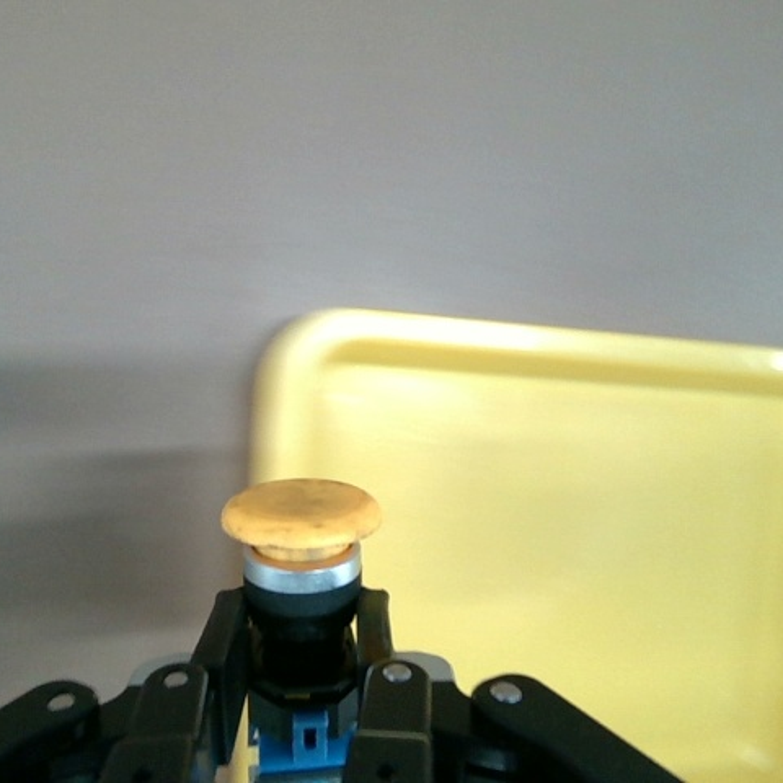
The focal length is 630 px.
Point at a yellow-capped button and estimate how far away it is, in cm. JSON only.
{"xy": [302, 514], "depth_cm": 14.8}
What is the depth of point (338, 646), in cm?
14.9
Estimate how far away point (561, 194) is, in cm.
31.8
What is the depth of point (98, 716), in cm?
11.1
